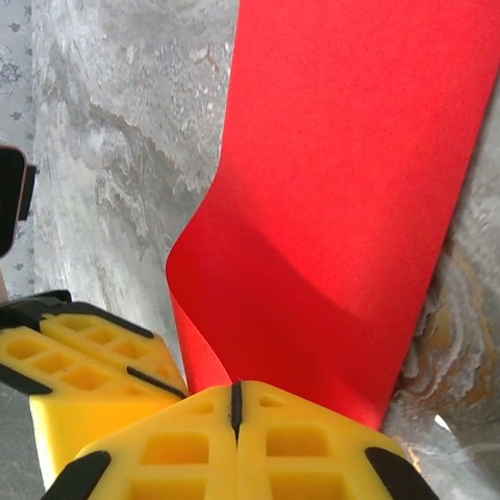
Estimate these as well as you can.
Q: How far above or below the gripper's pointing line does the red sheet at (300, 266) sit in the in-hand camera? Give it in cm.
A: You need 1.6 cm up.
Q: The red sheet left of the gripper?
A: Nope
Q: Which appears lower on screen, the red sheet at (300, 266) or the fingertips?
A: The fingertips are lower in the shot.
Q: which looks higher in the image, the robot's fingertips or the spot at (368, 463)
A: The robot's fingertips are higher in the image.
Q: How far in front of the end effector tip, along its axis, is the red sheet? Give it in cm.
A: 3.8 cm more.
